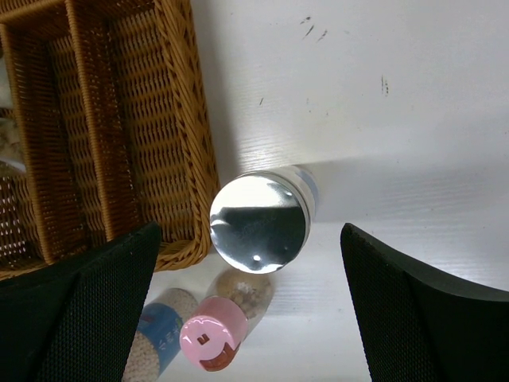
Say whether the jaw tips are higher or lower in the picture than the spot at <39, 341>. Higher.
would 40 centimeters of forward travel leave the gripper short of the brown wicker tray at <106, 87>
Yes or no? No.
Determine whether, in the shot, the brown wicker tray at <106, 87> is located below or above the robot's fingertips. Above.
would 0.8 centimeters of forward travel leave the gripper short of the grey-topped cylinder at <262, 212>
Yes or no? Yes.
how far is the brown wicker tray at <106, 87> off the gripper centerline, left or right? 6.1 inches left.
